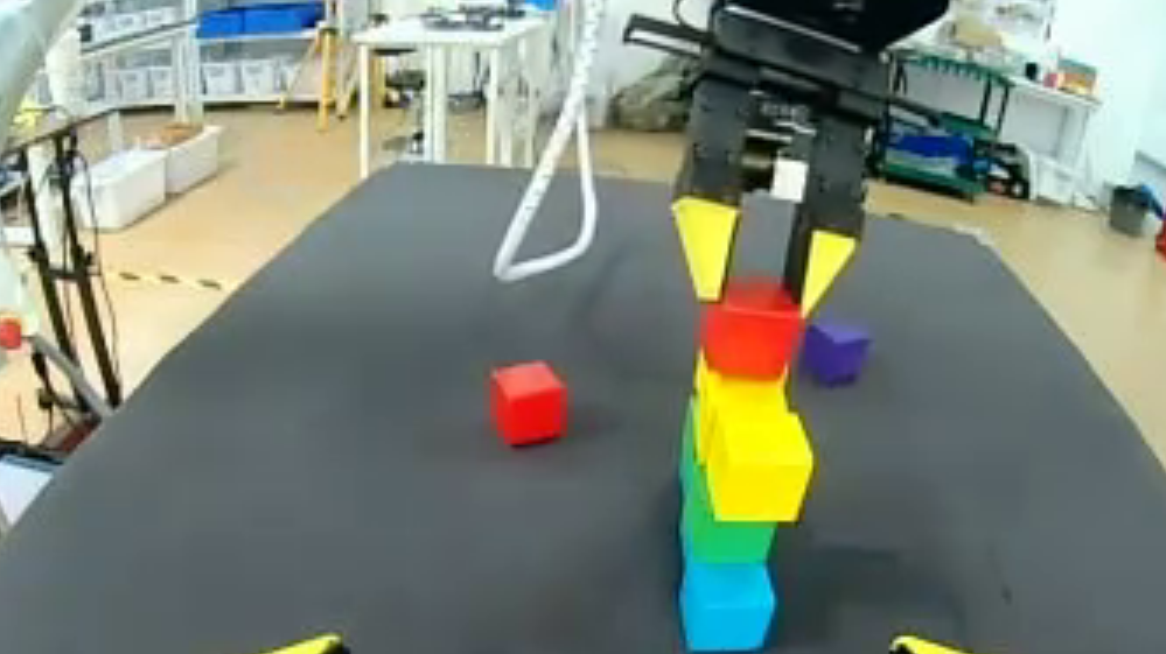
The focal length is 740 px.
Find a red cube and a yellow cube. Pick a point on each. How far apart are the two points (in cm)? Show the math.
Red cube: pixel (751, 330), depth ≈ 27.6 cm
Yellow cube: pixel (758, 466), depth ≈ 25.3 cm
Difference across the image ≈ 4.9 cm
Depth difference = 27.6 − 25.3 = 2.3 cm
Total distance = √(difference across the image² + depth difference²) = √(4.9² + 2.3²) = 5.4 cm
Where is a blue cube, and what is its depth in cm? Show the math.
Position in the image: (730, 599)
Edges: (681, 606), (772, 606)
Apparent size = 772 − 681 = 91 px
Physical size ≈ 3.5 cm
Depth = focal length × physical size / apparent size = 740 × 3.5 / 91 = 28.5 cm
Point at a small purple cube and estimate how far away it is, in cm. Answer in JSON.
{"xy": [838, 347], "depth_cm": 45.9}
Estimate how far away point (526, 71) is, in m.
3.261
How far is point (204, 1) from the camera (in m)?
3.772
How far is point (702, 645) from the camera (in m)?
0.281
